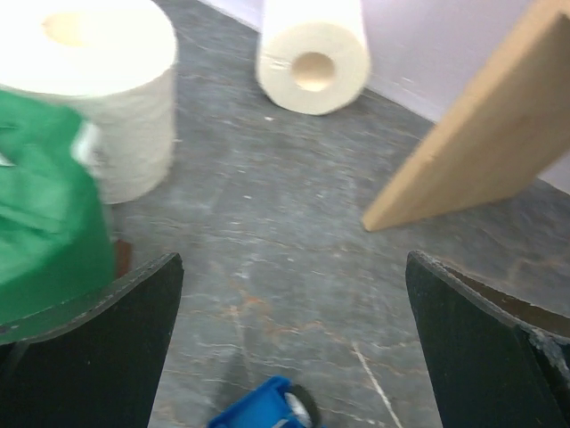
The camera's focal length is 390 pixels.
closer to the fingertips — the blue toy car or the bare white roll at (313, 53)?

blue toy car

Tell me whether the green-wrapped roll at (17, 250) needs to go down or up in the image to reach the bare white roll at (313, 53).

up

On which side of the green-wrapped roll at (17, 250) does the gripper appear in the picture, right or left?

right

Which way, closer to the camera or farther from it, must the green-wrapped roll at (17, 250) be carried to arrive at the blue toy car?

farther

